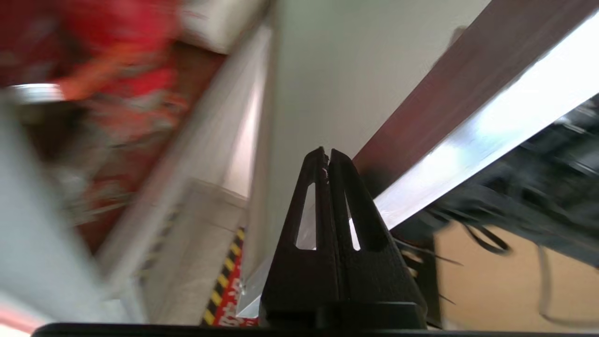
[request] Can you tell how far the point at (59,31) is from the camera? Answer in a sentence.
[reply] I'd say 245 millimeters.
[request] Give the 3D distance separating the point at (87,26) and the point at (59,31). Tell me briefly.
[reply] Around 21 millimeters, point to point.
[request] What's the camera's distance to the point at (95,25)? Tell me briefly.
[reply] 254 millimeters.
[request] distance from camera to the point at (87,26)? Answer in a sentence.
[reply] It's 252 millimeters away.
